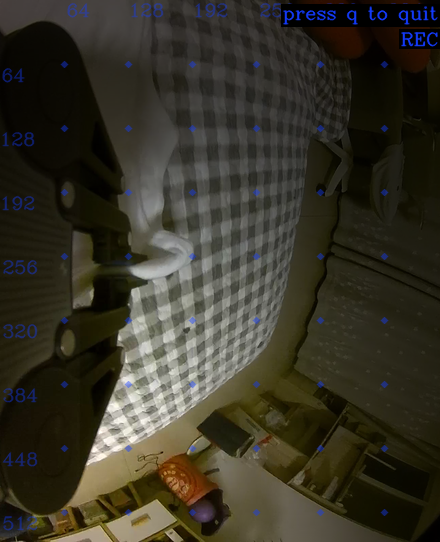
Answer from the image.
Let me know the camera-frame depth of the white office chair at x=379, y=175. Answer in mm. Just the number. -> 921
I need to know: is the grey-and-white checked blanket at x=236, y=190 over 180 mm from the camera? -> yes
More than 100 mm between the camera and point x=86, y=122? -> no
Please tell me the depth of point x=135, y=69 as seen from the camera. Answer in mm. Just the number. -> 142
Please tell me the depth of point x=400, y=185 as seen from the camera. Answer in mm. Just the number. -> 1011
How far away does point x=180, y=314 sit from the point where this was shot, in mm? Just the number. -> 285
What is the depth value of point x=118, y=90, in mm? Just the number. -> 138
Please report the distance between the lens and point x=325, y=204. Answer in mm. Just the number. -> 1456
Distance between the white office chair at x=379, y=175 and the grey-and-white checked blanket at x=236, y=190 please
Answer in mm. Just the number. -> 1086
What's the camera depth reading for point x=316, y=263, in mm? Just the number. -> 1685
